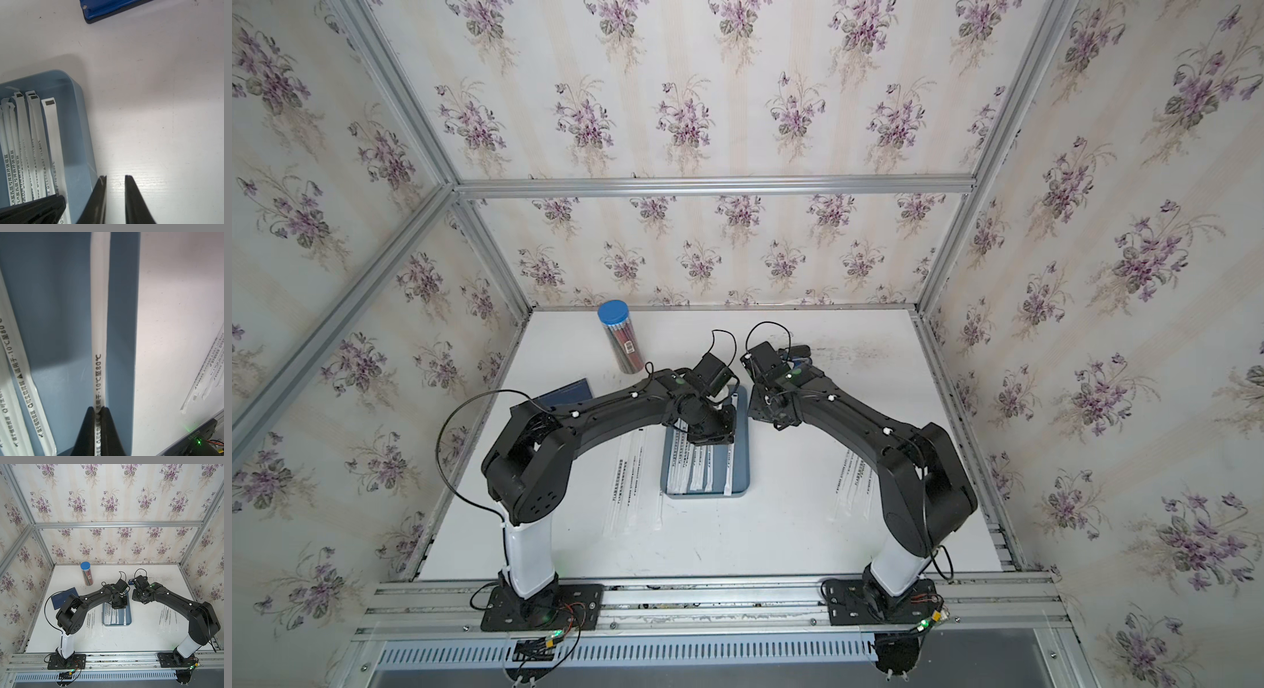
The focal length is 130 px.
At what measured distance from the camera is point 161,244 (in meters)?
0.129

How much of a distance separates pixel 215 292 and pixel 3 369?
0.273m

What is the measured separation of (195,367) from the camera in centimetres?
24.2

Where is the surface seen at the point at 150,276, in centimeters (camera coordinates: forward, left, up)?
(13.5, -3.9, 6.6)

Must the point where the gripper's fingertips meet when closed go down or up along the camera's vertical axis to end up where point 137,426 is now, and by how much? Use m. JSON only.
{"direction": "down", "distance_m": 0.081}

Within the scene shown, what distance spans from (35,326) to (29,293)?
0.90 inches

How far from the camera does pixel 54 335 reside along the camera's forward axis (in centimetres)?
10.3

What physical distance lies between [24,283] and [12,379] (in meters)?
0.071

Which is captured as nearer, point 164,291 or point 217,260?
point 164,291

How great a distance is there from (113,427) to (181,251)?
17.3 centimetres

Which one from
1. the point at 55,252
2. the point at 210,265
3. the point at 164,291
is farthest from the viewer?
the point at 210,265

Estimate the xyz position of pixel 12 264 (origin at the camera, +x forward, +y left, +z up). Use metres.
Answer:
(0.074, 0.064, 0.048)

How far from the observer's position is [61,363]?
11.5cm

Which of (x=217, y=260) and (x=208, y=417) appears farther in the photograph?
(x=208, y=417)

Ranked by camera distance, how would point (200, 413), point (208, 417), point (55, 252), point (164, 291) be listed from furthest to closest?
point (208, 417) > point (200, 413) > point (164, 291) > point (55, 252)

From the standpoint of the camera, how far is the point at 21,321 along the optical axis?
87mm

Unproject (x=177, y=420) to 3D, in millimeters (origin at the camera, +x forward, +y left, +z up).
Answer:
(285, -139, -154)

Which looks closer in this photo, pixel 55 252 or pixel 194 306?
pixel 55 252

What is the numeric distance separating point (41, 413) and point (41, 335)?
7.4cm

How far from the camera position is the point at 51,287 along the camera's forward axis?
0.090 metres

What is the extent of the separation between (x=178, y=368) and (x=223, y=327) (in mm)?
111

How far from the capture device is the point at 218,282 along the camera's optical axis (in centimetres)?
19.3

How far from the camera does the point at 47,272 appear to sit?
86 mm

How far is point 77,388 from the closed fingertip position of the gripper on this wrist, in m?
0.049

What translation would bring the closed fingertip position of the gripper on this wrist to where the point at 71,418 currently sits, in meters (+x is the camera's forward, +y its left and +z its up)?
(0.048, 0.039, -0.031)

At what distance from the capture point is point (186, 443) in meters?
0.344

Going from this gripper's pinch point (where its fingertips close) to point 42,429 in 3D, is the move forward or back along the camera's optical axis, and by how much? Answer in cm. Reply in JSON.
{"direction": "forward", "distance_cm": 2.7}
